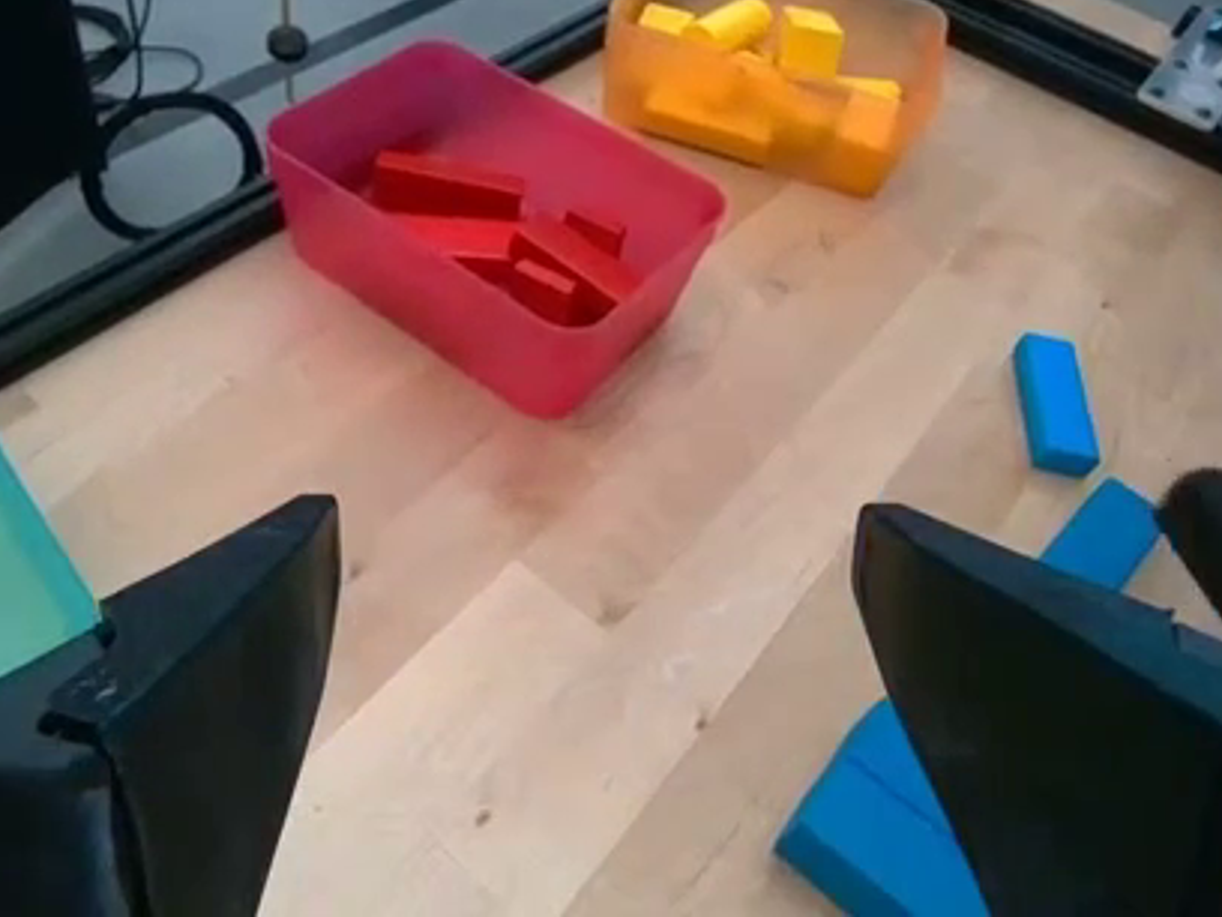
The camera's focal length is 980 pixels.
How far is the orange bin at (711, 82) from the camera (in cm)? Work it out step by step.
Real size ~ 18.9 cm
Edges: (610, 20), (933, 110)
Apparent size = sqrt((933 - 610)**2 + (110 - 20)**2) = 335 px
Distance = focal length * real size / apparent size = 980 * 18.9 / 335 = 55.3 cm
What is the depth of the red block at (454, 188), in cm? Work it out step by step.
Real size ~ 7.4 cm
Edges: (376, 178), (521, 198)
Apparent size = sqrt((521 - 376)**2 + (198 - 178)**2) = 146 px
Distance = focal length * real size / apparent size = 980 * 7.4 / 146 = 49.7 cm
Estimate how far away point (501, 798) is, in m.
0.322
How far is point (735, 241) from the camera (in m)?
0.521
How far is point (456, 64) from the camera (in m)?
0.490
